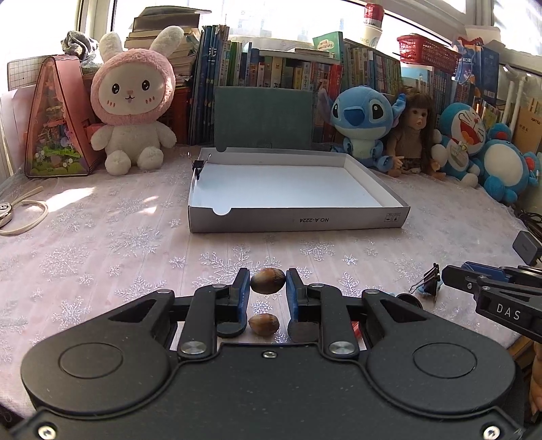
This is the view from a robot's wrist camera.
Please work out how wide the brown nut at pixel column 264, row 324 is. Report lengths in metres. Digits only.
=> 0.022
What depth does the camera see the grey-green folder at pixel column 251, row 116 at? Report lengths in metres. Digits only.
=> 0.511
Camera distance of the black binder clip at pixel column 198, row 164? Report lengths in metres. Digits only.
=> 0.380
Quick check: how far is the black binder clip at pixel column 198, row 164 from the brown nut at pixel column 264, row 324? Report lengths in metres. Digits only.
=> 0.278
How far away does the brown nut at pixel column 264, row 324 sit from the point where this was shot? Report lengths in metres. Digits only.
=> 0.180
